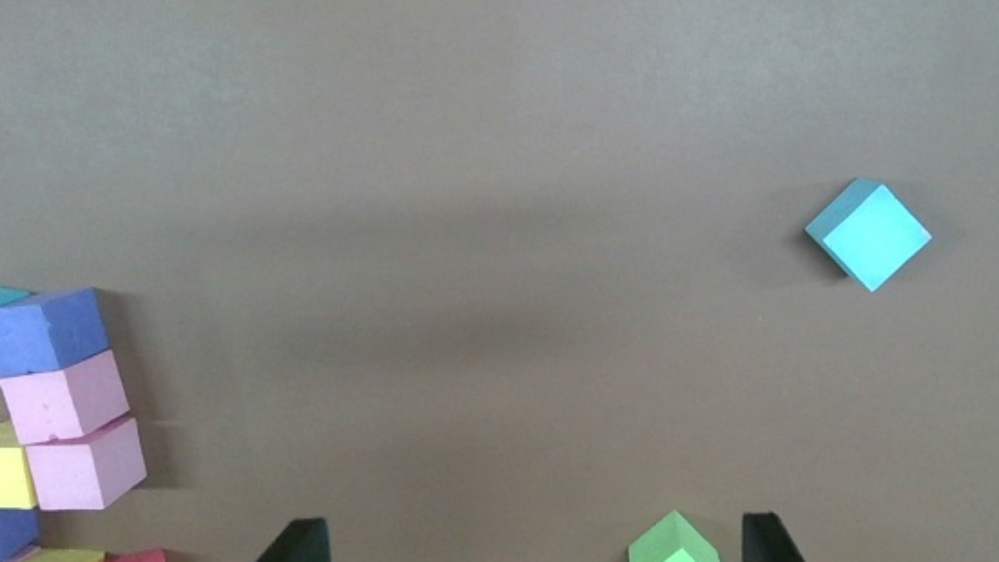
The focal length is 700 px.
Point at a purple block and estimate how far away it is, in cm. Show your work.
Pixel: (49, 330)
Edge pixels: (45, 295), (55, 368)
Apparent span = √((55 - 45)² + (368 - 295)²) = 74 px
Physical span ≈ 6.3 cm
Distance from the camera = focal length · physical span / apparent span = 700 · 6.3 / 74 = 59.6 cm
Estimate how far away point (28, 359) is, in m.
0.59
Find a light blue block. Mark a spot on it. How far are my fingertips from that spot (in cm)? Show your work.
Where the fingertips would meet: at (538, 524), depth ≈ 16.4 cm
Light blue block: at (867, 231), depth ≈ 52.8 cm
Forward = object depth - fingertip depth = 52.8 - 16.4 = 36.4 cm
Right of the fingertips ≈ 22.4 cm
Down from the fingertips ≈ -8.9 cm
Total distance = √(forward² + right² + down²) = √(36.4² + 22.4² + (-8.9)²) = 43.7 cm
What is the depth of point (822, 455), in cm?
63.3
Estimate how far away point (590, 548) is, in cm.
66.6
